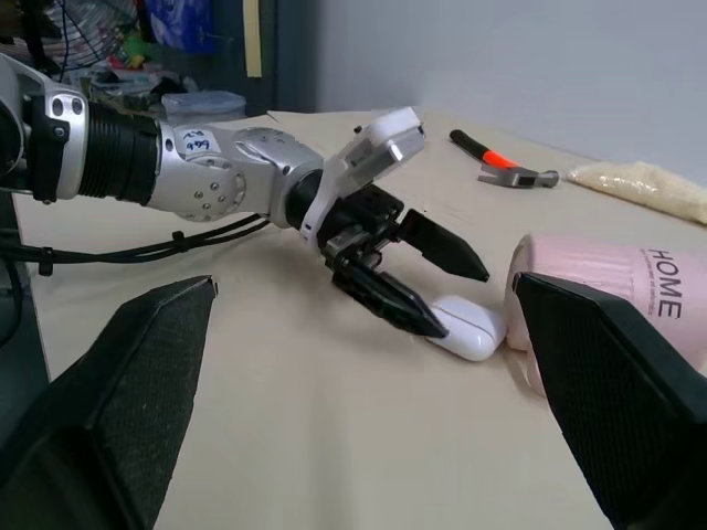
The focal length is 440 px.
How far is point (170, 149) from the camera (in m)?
0.26
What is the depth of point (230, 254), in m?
0.37
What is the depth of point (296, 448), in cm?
21.8
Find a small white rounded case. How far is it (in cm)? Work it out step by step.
Location: (468, 327)
Edges: (453, 352), (475, 304)
Size in pixels = sqrt((475 - 453)^2 + (352 - 304)^2) = 53 px
Real size: about 3.5 cm
Distance from the camera = focal length * real size / size in pixels = 440 * 3.5 / 53 = 29.1 cm
